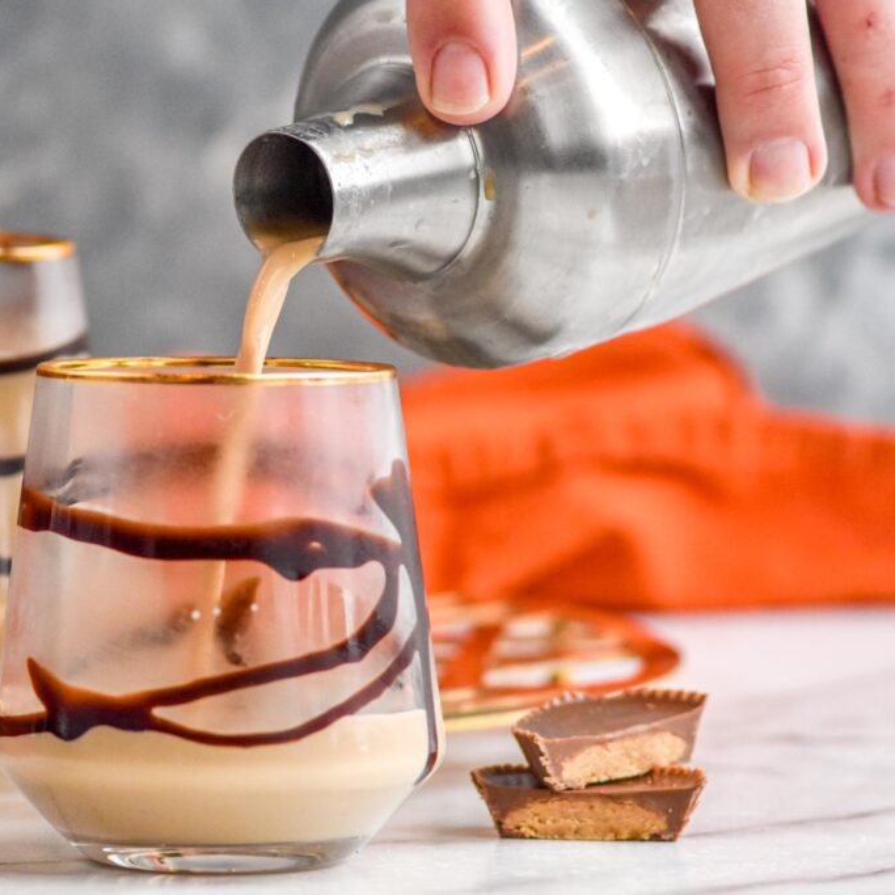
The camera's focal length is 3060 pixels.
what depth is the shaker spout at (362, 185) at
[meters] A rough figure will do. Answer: 0.61 m
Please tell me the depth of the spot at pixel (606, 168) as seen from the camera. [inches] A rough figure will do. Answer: 25 in
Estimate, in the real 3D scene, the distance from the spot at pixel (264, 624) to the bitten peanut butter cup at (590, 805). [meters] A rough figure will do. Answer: 0.10 m
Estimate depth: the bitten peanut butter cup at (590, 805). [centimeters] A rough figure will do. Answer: 64 cm
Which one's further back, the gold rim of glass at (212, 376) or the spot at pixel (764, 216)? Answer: the spot at pixel (764, 216)
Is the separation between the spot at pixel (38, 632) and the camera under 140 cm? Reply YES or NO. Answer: YES
